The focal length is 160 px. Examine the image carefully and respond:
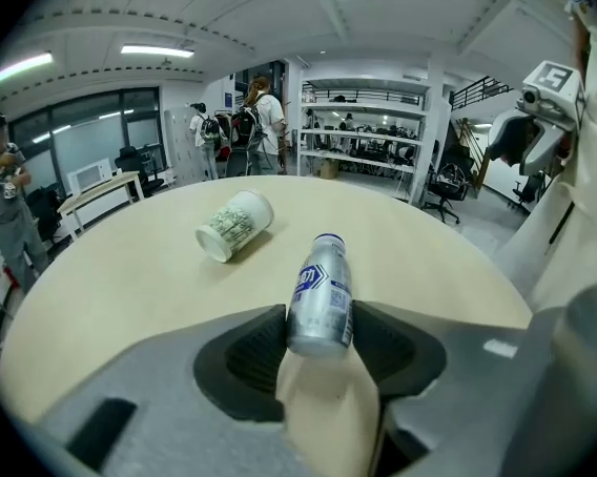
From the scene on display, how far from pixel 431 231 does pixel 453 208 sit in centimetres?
315.9

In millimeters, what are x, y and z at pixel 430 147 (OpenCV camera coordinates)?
(1996, -1391, 1722)

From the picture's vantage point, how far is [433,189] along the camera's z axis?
5.561 ft

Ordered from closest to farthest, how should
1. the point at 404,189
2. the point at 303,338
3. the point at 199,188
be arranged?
the point at 303,338 < the point at 199,188 < the point at 404,189

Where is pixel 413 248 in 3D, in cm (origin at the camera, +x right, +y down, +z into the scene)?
(17.5, 1.7, 20.6)

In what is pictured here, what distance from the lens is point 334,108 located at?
2064 millimetres

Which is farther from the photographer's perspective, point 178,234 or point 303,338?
point 178,234

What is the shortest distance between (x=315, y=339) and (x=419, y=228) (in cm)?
29.0

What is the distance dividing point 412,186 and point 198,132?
4.098 metres

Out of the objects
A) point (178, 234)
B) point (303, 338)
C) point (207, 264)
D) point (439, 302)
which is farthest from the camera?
point (178, 234)

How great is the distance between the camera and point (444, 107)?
223.4cm

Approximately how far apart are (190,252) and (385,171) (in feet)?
10.110

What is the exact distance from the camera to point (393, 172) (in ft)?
7.881

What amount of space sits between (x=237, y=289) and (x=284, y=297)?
0.051 metres

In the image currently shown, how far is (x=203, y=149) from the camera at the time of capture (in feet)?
9.263

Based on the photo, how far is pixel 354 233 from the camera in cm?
24.2

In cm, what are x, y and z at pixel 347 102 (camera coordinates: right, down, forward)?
(71.3, -212.0, 189.9)

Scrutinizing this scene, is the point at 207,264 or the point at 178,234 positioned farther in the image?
the point at 178,234

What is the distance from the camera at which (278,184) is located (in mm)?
479

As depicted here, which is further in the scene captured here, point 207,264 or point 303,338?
point 207,264

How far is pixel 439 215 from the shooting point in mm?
1854

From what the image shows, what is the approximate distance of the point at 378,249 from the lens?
20.9 cm

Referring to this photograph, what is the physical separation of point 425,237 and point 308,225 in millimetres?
208
